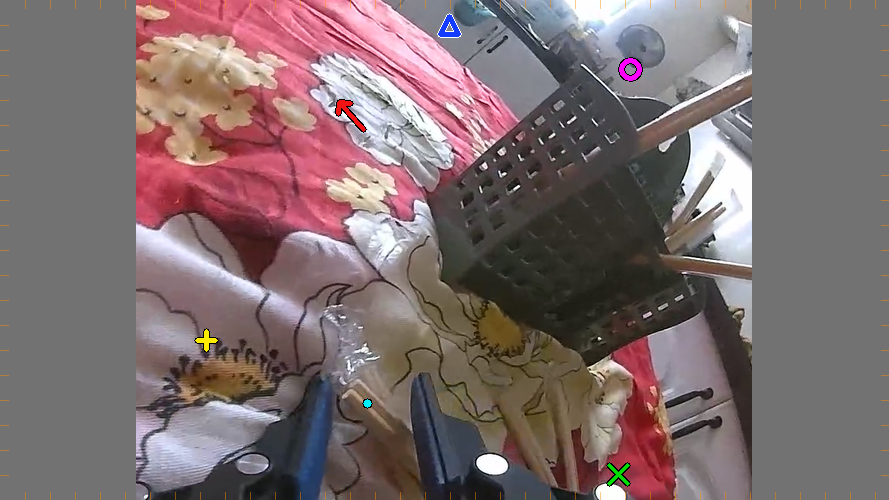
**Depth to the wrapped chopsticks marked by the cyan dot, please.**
11.0 cm

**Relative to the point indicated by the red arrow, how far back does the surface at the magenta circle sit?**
184.4 cm

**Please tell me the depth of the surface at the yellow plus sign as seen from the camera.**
8.1 cm

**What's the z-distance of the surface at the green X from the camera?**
25.8 cm

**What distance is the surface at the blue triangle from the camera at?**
158.5 cm

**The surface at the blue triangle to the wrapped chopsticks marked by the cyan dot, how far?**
181.9 cm

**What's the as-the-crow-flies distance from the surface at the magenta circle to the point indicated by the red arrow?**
244.6 cm

